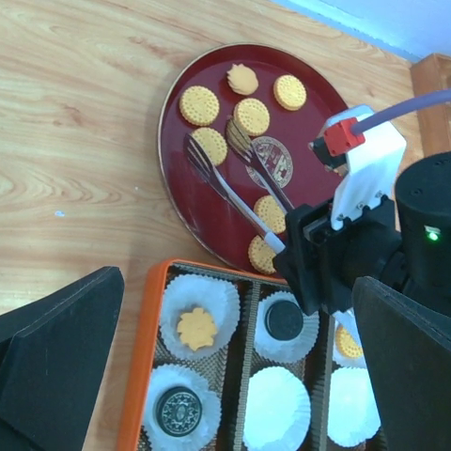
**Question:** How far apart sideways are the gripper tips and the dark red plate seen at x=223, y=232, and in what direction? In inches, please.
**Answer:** Roughly 0.8 inches to the left for the dark red plate seen at x=223, y=232.

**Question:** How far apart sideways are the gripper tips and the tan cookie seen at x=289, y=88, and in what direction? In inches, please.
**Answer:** Roughly 2.5 inches to the right for the tan cookie seen at x=289, y=88.

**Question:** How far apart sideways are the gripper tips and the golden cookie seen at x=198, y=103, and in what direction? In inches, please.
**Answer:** Roughly 2.0 inches to the left for the golden cookie seen at x=198, y=103.

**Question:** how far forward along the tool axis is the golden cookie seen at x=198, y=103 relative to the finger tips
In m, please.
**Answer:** About 0.335 meters.

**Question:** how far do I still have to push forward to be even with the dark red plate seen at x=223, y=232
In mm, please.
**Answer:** Roughly 219 millimeters ahead of the tips.

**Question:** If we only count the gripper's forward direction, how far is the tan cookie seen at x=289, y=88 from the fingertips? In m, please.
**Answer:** About 0.410 meters.

